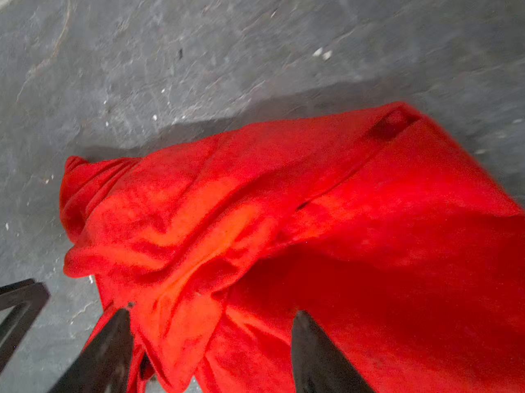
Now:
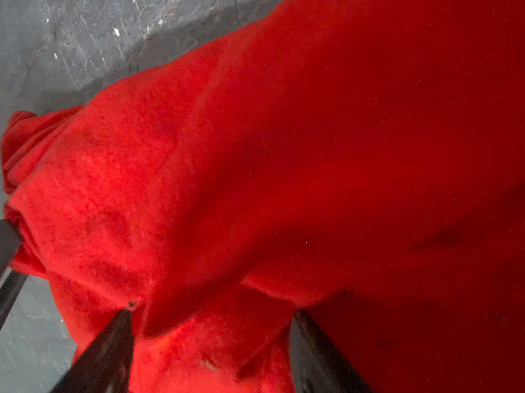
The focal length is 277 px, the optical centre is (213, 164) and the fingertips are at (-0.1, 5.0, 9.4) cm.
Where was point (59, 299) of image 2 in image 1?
[101, 283]
